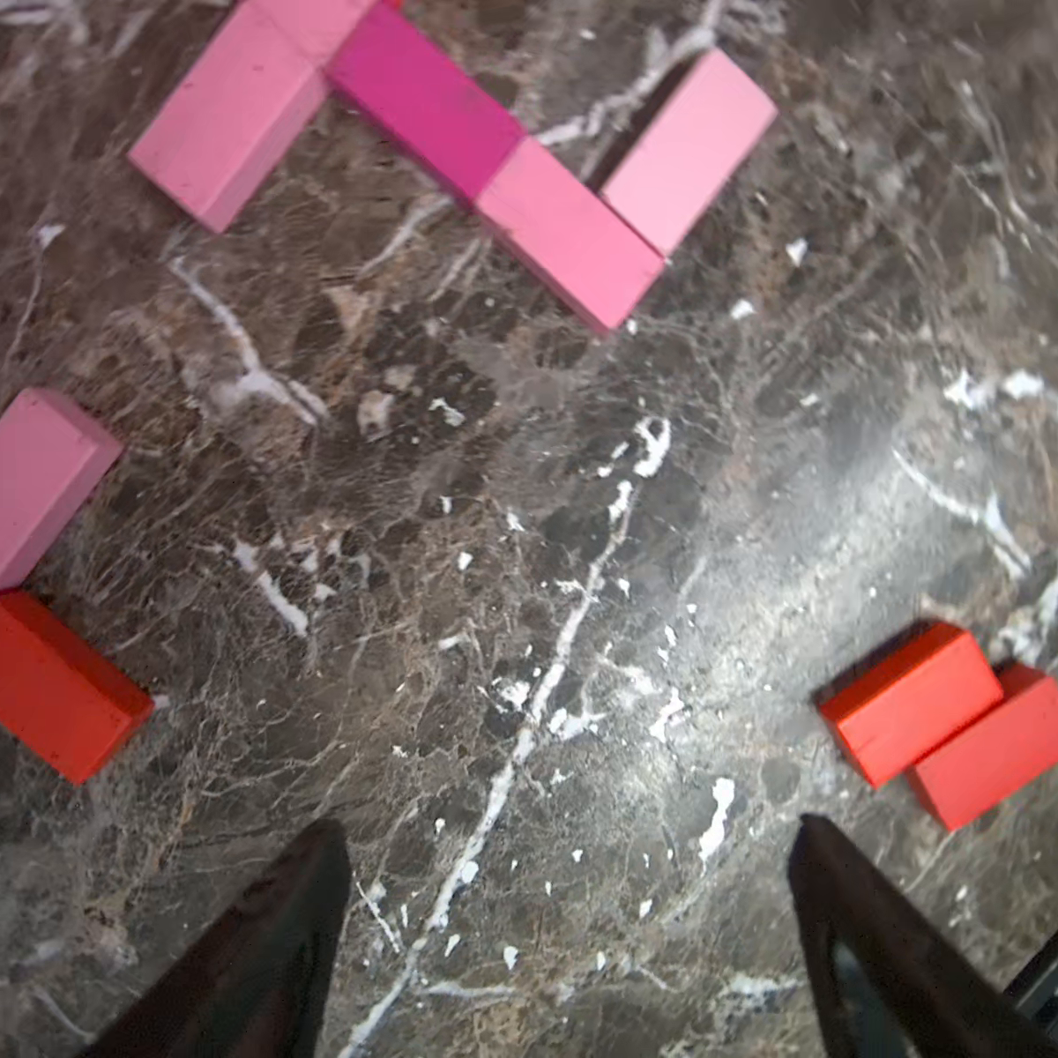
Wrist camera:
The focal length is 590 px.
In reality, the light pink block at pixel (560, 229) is 0.031 metres wide.
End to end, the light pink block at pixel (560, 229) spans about 0.060 metres.
